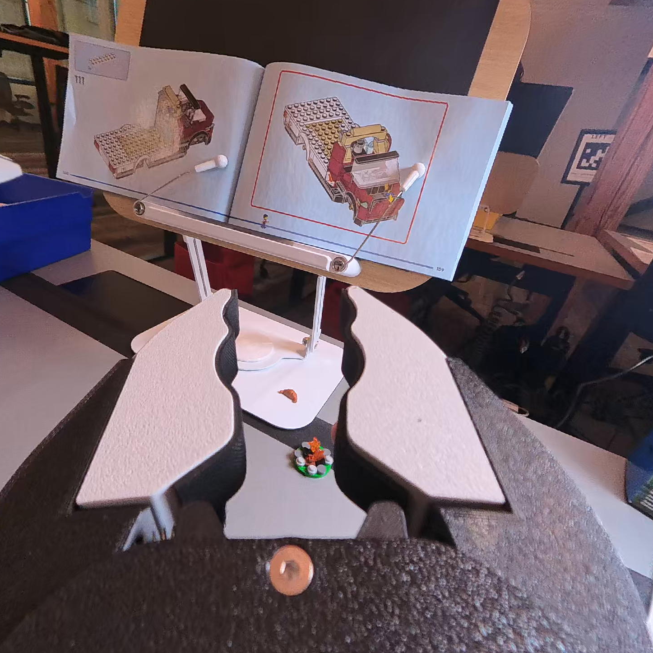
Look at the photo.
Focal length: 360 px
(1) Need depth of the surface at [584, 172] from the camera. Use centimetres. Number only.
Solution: 235.8
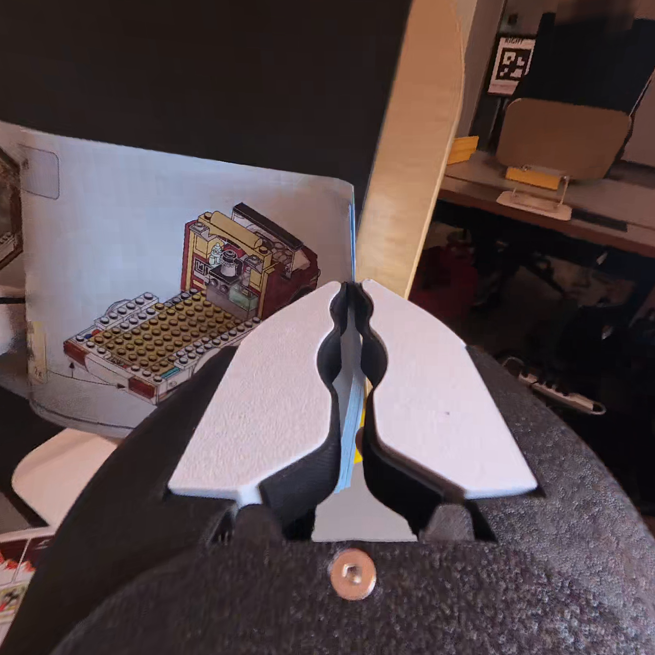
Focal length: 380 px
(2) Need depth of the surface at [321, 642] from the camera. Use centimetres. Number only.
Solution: 4.6
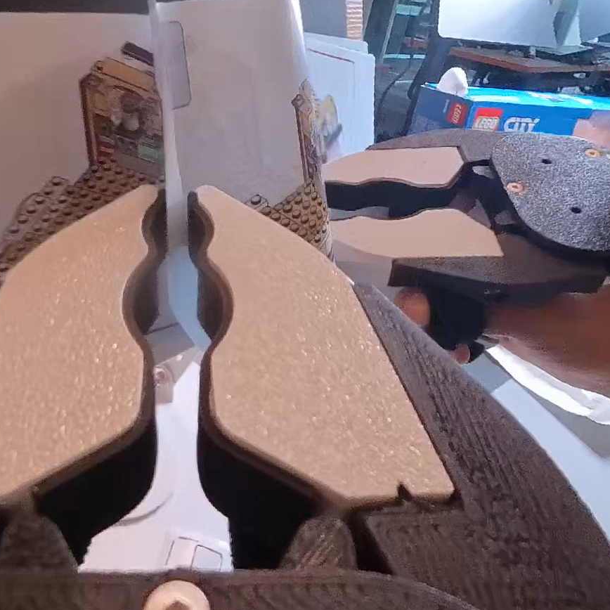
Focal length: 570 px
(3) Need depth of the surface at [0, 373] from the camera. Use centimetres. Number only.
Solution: 7.2
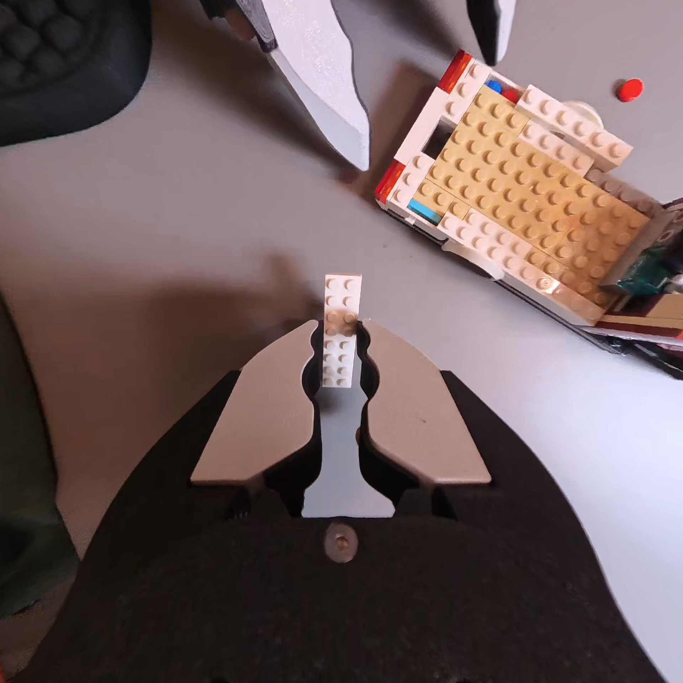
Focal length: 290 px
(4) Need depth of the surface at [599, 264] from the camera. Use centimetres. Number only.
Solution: 12.3
